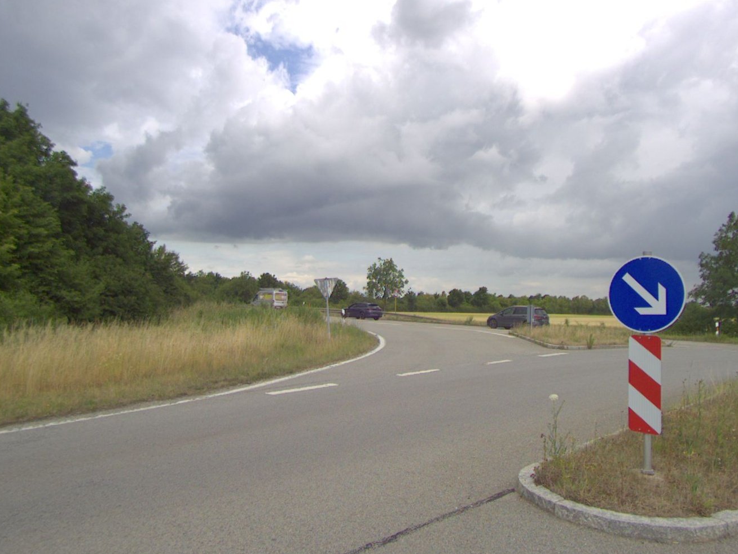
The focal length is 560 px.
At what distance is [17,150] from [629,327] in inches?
1022

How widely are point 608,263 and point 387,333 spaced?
18016 millimetres

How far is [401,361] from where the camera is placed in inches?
519

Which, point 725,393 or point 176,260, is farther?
point 176,260

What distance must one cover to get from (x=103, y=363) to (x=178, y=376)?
1.56 meters

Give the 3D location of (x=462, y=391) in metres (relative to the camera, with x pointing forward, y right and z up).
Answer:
(9.00, 1.50, -1.78)

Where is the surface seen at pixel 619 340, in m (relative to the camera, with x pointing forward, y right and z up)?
(4.78, 2.11, -0.52)

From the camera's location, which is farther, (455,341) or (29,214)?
(29,214)

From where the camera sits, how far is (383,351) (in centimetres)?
1570

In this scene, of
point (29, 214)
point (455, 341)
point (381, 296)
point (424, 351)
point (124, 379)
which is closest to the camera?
point (124, 379)

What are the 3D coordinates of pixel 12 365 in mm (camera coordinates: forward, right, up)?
(10023, -6669, -1584)

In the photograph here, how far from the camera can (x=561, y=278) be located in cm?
486

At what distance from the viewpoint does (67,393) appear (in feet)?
29.2

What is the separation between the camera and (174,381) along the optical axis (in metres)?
10.2

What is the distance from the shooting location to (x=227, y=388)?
30.2 feet

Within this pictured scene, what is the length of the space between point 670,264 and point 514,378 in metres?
6.33

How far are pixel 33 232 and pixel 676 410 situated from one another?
22485mm

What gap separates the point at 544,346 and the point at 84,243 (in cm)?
2154

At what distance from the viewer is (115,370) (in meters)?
10.9

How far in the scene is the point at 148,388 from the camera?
9.28 meters

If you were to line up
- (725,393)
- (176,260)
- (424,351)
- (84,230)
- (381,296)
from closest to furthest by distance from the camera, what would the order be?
(725,393), (424,351), (84,230), (176,260), (381,296)

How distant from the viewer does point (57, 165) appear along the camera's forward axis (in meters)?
23.8

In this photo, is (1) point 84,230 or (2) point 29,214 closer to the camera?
(2) point 29,214
